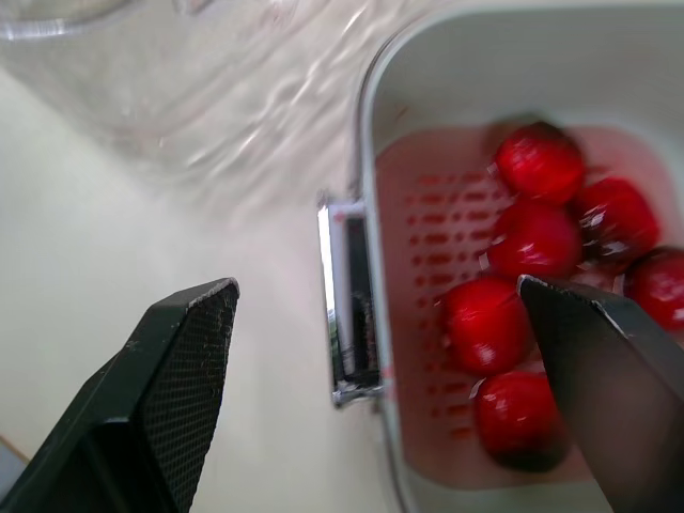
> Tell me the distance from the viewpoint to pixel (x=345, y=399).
I'd estimate 8.7 cm.
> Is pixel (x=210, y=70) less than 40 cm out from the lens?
yes
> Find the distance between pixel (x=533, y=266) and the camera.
It's 13.6 cm away.
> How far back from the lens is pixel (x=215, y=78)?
I'd say 17.3 cm.
